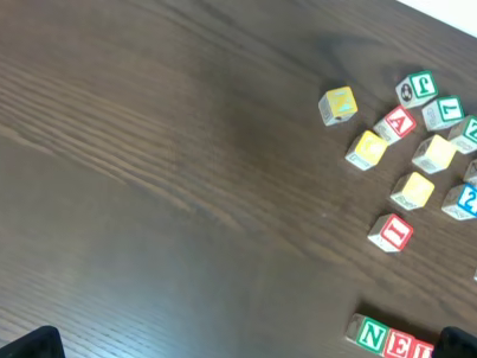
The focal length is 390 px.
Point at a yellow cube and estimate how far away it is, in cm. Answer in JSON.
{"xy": [412, 191], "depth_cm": 42.5}
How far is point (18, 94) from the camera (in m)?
0.413
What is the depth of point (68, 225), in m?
0.402
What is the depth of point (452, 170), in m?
0.467
